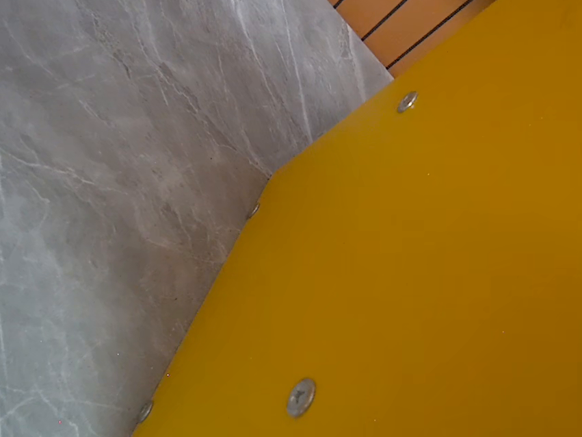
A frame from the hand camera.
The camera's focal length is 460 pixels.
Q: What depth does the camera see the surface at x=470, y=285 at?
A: I'd estimate 0.098 meters.
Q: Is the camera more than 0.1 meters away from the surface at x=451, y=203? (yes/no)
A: yes
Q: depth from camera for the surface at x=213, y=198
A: Approximately 0.295 meters.
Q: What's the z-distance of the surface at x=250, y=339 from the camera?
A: Depth: 0.181 meters.
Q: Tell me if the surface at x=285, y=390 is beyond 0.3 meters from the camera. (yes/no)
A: no
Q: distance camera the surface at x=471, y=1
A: Estimated at 0.392 meters.
